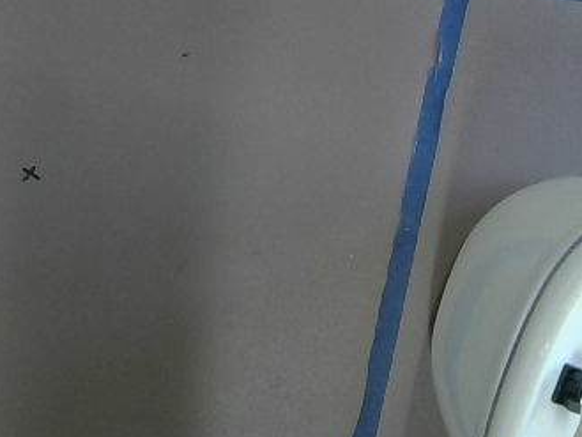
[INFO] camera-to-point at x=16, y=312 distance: 36.7 centimeters
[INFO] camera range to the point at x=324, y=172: 35.9 centimeters
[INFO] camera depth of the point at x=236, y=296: 36.6 centimeters
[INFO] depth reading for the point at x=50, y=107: 35.4 centimeters
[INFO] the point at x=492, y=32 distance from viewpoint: 35.0 centimeters
